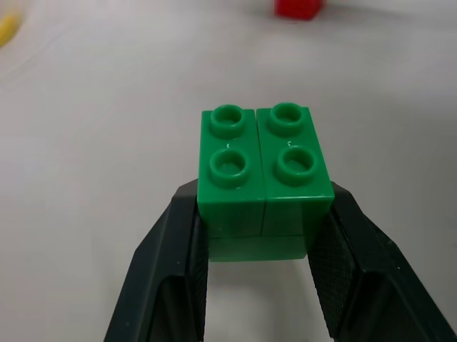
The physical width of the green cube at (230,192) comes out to 0.016 m.
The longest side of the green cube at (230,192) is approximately 0.038 m.
